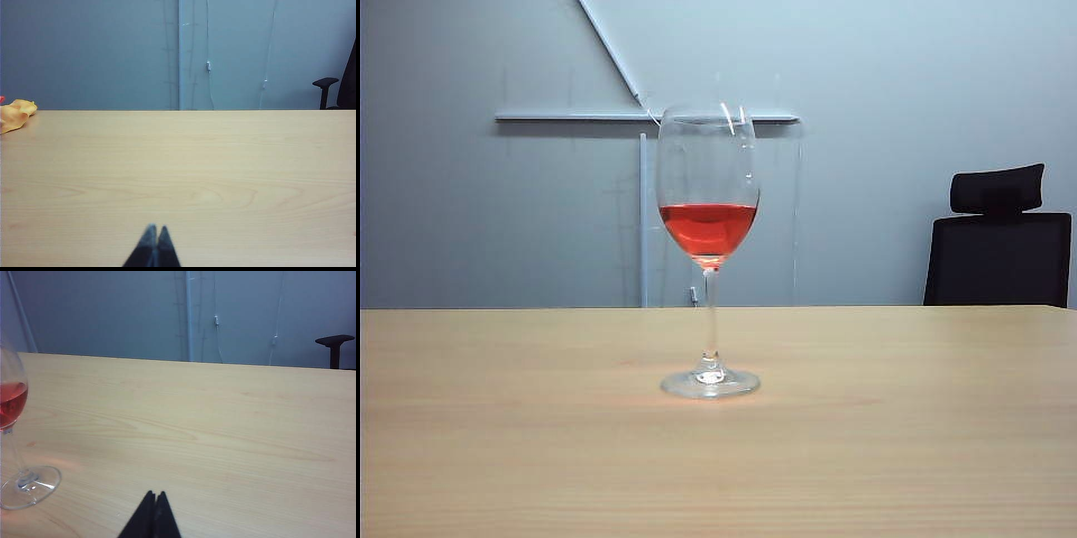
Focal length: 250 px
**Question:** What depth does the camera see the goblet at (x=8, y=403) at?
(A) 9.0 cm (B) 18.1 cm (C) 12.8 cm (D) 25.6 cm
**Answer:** (D)

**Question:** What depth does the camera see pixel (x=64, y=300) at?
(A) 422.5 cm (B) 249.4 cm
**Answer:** (B)

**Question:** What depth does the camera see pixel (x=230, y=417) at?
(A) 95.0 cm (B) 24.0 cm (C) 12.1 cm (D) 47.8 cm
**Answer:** (D)

